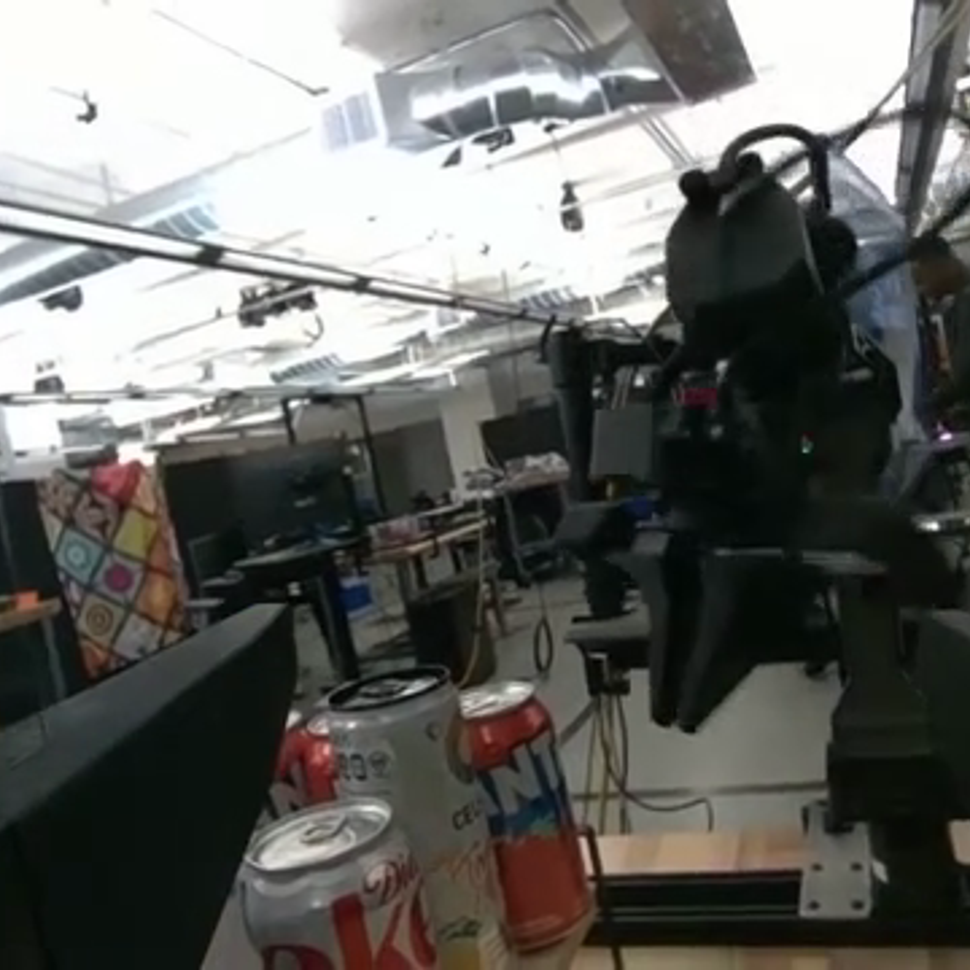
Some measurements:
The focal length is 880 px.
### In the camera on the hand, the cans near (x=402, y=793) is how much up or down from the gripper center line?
Down by 0.177 m

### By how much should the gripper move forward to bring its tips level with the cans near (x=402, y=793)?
0.190 m

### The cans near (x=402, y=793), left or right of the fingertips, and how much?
Left by 0.062 m

